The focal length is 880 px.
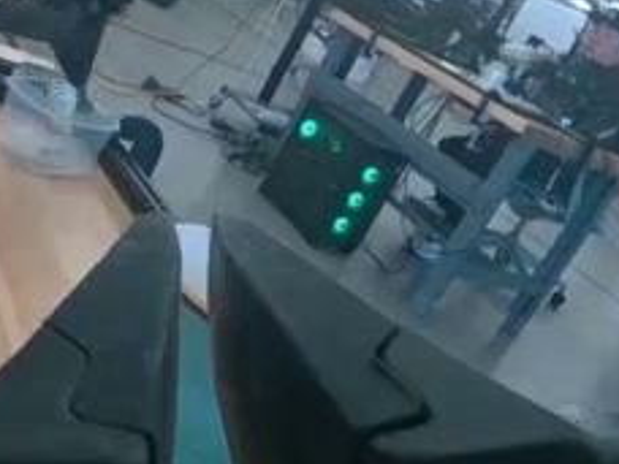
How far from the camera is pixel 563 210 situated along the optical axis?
12.644 feet

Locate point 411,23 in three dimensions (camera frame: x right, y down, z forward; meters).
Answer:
(0.408, -0.874, 3.797)

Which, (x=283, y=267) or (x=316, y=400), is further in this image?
(x=283, y=267)

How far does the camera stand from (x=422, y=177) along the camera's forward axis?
3.671 m

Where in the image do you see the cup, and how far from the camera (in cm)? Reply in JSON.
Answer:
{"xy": [50, 115], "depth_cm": 65.7}

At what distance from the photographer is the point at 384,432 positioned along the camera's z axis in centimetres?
6.5

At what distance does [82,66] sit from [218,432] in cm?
39.0

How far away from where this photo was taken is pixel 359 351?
0.253ft

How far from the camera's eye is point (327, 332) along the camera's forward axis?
0.081 meters

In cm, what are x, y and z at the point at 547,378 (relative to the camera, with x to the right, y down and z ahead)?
(78.8, 49.3, 342.3)

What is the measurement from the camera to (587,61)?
3.744 metres

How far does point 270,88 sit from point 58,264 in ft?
13.671

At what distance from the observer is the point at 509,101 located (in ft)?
11.131

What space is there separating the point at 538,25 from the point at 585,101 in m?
0.367

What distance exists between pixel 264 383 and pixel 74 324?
0.061 ft

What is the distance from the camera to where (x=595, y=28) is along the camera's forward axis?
3795 mm
